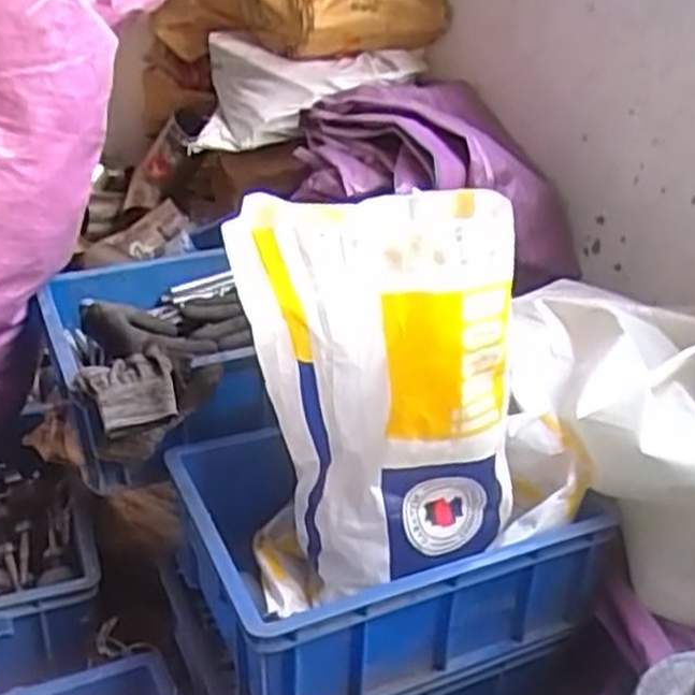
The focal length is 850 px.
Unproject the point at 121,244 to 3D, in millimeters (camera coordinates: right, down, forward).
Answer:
(-376, -171, 1450)

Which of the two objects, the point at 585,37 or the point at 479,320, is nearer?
the point at 479,320

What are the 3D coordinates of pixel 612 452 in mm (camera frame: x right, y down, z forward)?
(255, 101, 811)

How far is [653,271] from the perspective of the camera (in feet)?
3.904

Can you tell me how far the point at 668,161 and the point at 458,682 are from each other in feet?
2.303

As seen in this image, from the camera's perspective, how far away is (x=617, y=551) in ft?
2.762

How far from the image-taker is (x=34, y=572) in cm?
100.7

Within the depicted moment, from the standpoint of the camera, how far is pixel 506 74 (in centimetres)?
136.6

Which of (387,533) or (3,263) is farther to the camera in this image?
(3,263)

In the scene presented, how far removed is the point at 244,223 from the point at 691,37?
0.614m

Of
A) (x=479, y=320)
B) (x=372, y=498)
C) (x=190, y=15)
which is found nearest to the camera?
(x=479, y=320)

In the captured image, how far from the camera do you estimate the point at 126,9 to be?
0.932m

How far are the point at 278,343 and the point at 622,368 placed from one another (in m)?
0.344

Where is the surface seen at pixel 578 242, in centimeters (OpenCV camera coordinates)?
(34.4, -15.6, 126.9)

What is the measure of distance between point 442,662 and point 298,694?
159 mm

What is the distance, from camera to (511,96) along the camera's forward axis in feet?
4.490

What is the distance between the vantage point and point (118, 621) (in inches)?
38.44

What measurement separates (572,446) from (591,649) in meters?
0.210

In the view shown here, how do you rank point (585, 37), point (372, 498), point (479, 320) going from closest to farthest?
point (479, 320) → point (372, 498) → point (585, 37)

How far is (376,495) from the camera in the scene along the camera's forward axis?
805mm

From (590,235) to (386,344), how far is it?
0.626 meters

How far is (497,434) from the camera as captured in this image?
0.794 meters
